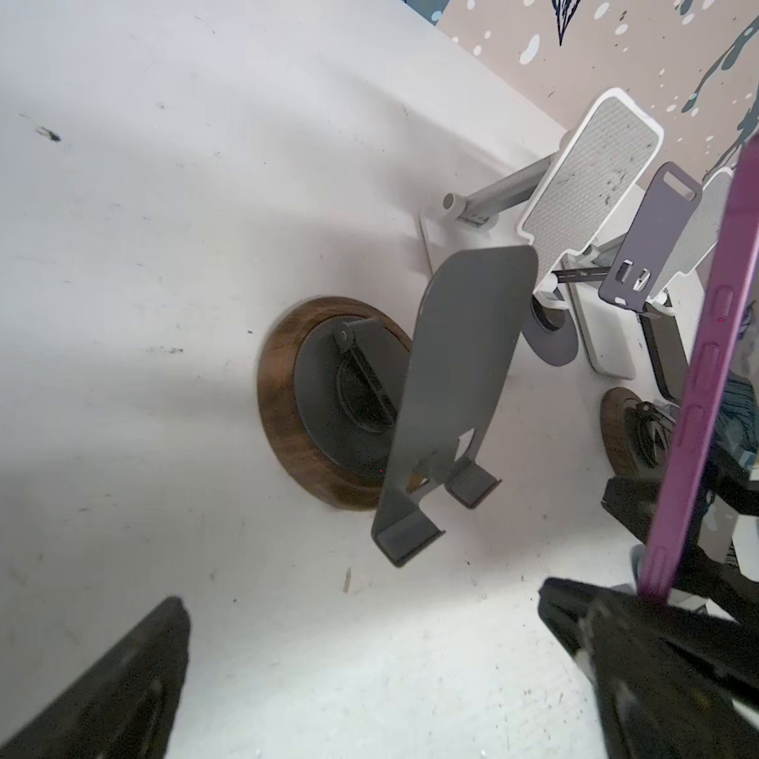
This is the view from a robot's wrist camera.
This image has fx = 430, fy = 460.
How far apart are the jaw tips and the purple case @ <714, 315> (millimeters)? 99 millimeters
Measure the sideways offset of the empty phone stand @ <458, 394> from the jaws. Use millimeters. right 26 millimeters
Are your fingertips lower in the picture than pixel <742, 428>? yes
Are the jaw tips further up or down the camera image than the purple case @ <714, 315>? down
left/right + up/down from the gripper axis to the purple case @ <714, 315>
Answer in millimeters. right 77 millimeters, up 54 millimeters
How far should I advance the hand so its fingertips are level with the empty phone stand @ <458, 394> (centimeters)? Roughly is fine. 7 centimeters
